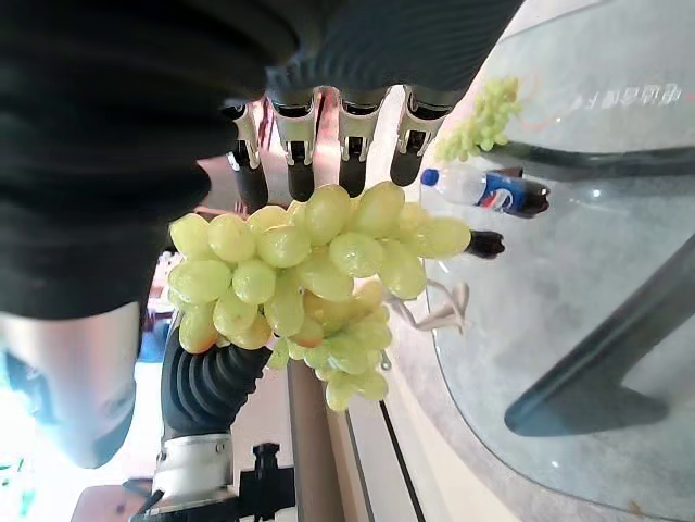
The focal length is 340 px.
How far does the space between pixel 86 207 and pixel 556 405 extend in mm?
665

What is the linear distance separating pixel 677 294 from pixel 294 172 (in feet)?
1.624

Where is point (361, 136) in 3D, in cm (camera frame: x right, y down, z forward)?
(1.2, -6.6, 15.9)

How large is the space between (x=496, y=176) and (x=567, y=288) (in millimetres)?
209

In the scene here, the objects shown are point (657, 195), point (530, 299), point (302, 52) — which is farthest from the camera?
point (530, 299)

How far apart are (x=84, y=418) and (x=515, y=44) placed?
3.034ft

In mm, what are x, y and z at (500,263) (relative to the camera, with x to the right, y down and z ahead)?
(328, -30, 679)

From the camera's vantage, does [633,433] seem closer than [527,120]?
Yes

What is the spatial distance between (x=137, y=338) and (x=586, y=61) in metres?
0.764

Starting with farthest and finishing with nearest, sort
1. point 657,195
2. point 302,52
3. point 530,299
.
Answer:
point 530,299 > point 657,195 > point 302,52

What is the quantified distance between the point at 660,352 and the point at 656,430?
0.111m

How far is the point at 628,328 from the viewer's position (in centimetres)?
45.6

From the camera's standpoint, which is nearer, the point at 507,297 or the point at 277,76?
the point at 277,76

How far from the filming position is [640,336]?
443mm

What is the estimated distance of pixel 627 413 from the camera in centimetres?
46.6

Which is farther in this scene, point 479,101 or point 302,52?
point 479,101

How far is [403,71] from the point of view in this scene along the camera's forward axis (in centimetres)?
8.4

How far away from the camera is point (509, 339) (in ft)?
2.156

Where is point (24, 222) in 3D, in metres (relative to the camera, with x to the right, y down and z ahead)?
(-0.037, -0.007, 0.041)

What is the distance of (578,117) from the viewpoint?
0.564 m

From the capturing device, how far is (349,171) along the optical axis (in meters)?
0.178

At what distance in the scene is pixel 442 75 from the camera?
91 millimetres

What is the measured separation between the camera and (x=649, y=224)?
44.7cm
